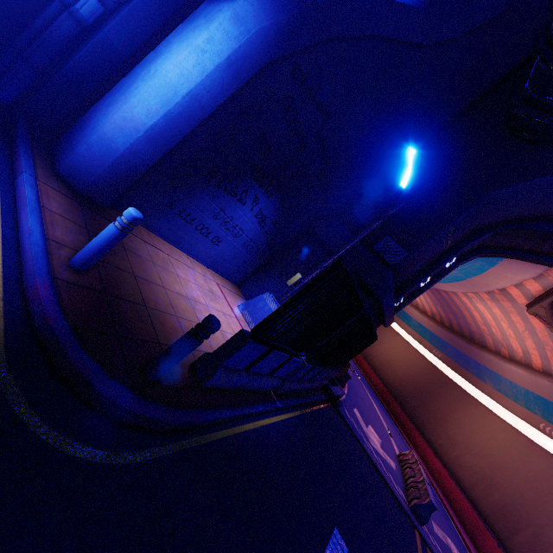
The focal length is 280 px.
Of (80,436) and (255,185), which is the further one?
(255,185)

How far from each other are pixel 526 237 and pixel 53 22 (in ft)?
50.3

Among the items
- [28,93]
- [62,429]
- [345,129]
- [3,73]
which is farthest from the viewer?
[345,129]

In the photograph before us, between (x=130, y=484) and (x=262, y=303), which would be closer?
(x=130, y=484)

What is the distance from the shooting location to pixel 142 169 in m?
5.20

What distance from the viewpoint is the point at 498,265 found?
14.2m

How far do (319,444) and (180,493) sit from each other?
200 inches

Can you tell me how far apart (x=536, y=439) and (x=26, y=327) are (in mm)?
30308

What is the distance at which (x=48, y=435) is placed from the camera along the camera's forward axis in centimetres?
224

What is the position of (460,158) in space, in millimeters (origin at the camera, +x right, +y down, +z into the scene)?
(6179, -3969, 9305)

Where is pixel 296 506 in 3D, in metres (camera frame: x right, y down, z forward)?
(0.32, 3.68, 4.42)

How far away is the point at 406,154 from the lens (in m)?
6.80

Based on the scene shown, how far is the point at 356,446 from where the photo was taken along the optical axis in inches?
389

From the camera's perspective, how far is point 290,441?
19.0 feet

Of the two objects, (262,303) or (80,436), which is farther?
(262,303)

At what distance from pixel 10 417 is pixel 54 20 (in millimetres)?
6693

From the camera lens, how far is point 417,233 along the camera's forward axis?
8.97m

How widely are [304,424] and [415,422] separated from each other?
93.7 ft

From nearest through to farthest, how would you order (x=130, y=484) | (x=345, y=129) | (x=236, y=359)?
(x=130, y=484), (x=236, y=359), (x=345, y=129)

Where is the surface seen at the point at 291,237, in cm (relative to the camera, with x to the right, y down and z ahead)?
(54, -140, 987)

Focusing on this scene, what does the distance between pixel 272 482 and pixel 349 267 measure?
355 cm

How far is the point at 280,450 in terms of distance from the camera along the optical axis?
518 cm

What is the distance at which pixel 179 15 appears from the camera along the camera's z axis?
5605 millimetres
